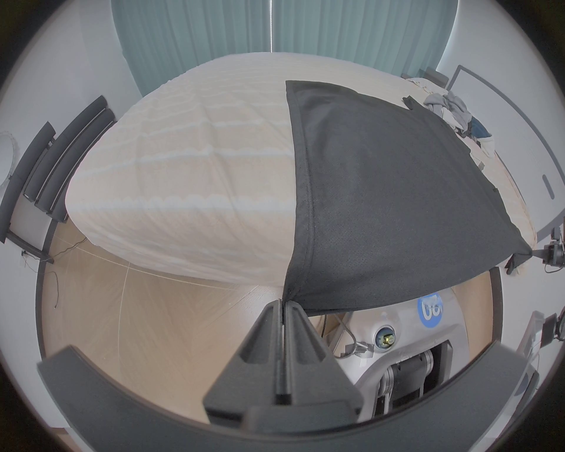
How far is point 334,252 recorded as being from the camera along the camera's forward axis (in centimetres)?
13.7

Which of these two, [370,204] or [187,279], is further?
[187,279]

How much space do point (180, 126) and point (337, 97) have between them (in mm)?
320

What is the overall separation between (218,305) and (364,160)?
58.2 centimetres

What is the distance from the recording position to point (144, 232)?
0.576 feet

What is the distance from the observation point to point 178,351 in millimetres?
406

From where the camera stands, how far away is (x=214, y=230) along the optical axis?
0.162 m

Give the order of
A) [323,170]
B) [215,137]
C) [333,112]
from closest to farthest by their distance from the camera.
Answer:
[323,170]
[215,137]
[333,112]

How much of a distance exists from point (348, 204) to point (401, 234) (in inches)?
2.78

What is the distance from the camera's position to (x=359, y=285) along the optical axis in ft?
0.458

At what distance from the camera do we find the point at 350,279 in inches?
5.45

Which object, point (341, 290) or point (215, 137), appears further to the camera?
point (215, 137)

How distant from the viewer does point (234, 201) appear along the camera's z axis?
15.3cm

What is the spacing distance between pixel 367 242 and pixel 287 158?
5.17 inches

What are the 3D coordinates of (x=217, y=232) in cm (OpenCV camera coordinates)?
(-7.2, 0.7, 16.3)

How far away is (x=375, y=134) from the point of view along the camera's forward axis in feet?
0.665

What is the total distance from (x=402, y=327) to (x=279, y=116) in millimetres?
472

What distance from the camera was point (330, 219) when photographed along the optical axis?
0.144 meters

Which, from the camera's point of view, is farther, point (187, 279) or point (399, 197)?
point (187, 279)

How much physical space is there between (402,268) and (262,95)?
392 millimetres

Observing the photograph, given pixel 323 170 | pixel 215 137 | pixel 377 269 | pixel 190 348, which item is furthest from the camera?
pixel 190 348

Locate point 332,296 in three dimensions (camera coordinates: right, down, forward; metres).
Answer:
(0.052, 0.071, 0.141)

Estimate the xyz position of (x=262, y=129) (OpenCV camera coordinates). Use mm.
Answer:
(-28, -143, 201)
